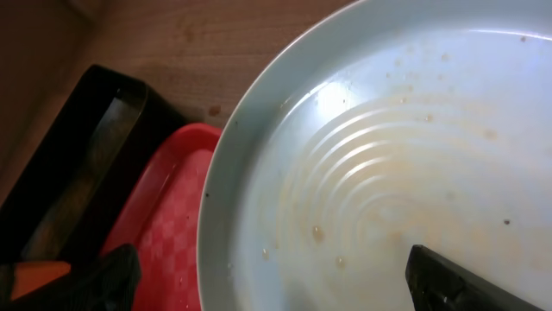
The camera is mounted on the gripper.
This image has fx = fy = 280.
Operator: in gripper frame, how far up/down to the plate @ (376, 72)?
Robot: The gripper should go 5.0 centimetres up.
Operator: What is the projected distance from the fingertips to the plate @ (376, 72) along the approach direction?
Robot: Around 7.5 centimetres forward.
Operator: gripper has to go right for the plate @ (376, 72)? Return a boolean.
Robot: True
